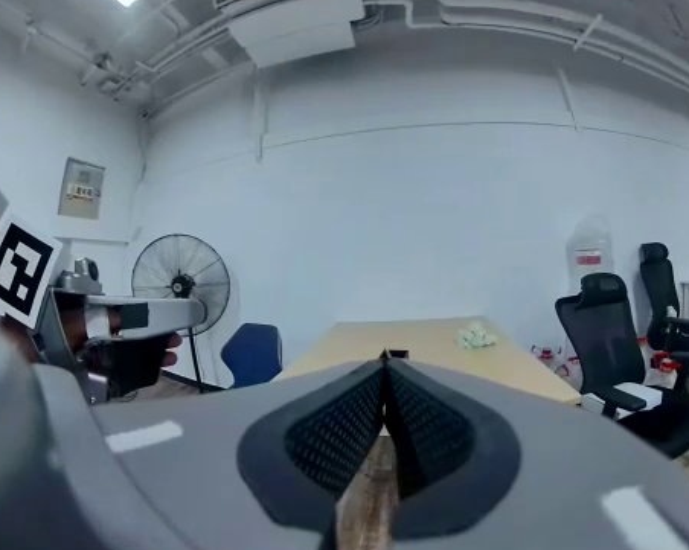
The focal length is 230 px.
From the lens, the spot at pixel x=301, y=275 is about 165.7 cm away.
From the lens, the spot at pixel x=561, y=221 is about 111.0 cm away.
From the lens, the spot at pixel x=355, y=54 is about 144.7 cm away.
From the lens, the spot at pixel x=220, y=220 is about 184.0 cm away.
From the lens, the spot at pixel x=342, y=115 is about 151.6 cm away.
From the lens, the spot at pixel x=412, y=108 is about 136.2 cm away.
